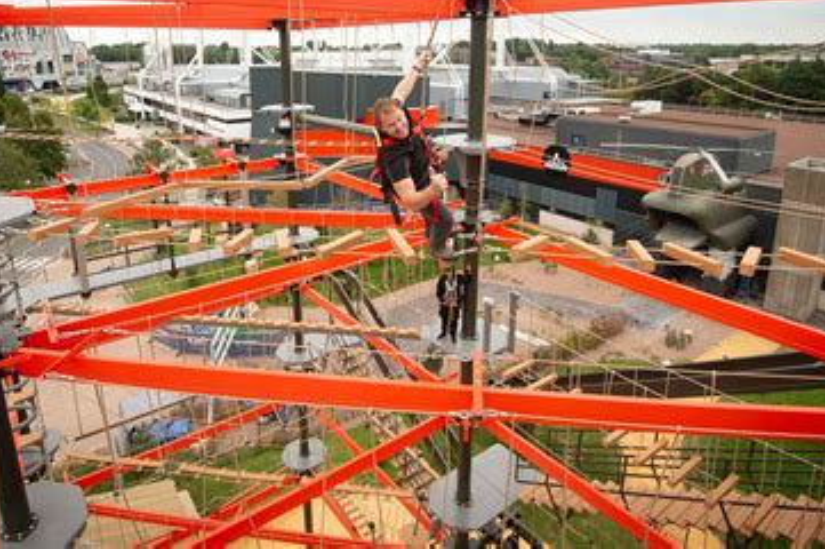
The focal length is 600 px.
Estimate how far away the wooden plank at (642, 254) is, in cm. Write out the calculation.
Opposite edges: (626, 241), (654, 270)
Physical span ≈ 24.7 cm
Span in pixels = √((654 − 626)² + (270 − 241)²) = 40 px
Distance from the camera = focal length × physical span / span in pixels = 600 × 24.7 / 40 = 370.5 cm
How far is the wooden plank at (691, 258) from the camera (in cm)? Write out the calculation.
Opposite edges: (662, 243), (726, 275)
Physical span ≈ 41.8 cm
Span in pixels = √((726 − 662)² + (275 − 243)²) = 72 px
Distance from the camera = focal length × physical span / span in pixels = 600 × 41.8 / 72 = 348.3 cm
